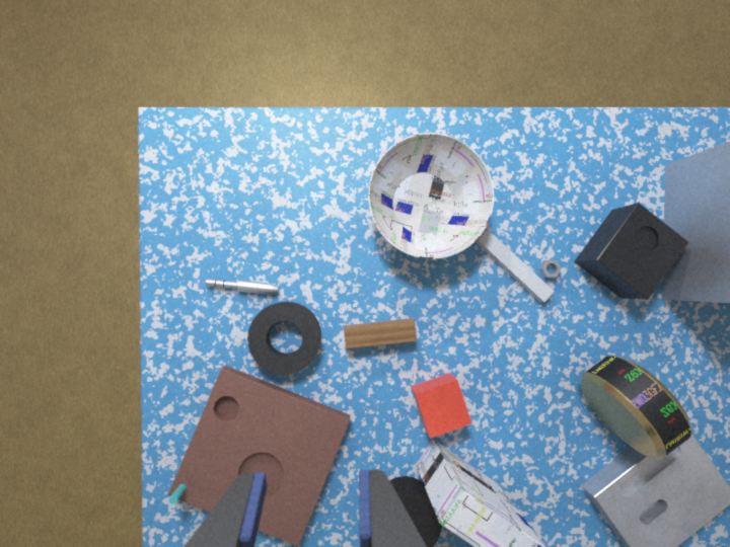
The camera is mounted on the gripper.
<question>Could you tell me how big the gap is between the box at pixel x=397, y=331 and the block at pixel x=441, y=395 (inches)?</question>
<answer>1.6 inches</answer>
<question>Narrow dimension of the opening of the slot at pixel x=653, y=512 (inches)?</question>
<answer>0.5 inches</answer>
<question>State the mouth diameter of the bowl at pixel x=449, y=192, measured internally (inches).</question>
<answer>4.2 inches</answer>
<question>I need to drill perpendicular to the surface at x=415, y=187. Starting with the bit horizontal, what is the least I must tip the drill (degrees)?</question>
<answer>90°</answer>
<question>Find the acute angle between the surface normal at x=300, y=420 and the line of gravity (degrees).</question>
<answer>0°</answer>
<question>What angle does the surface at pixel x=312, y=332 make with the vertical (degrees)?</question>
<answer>89°</answer>
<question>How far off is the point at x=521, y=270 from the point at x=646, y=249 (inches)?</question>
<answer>4.2 inches</answer>
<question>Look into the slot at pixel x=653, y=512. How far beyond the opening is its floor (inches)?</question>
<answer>0.4 inches</answer>
